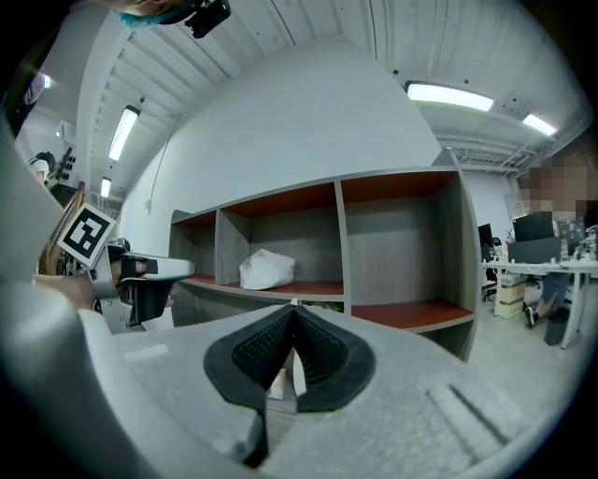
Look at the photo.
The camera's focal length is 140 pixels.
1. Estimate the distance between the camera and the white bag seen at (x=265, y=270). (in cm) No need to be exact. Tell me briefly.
About 30 cm.
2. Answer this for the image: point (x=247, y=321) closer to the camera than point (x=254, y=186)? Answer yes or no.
Yes
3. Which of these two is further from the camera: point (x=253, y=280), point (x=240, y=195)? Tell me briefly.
point (x=240, y=195)
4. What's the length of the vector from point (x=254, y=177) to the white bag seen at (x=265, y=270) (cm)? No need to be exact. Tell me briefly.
Looks like 35 cm.
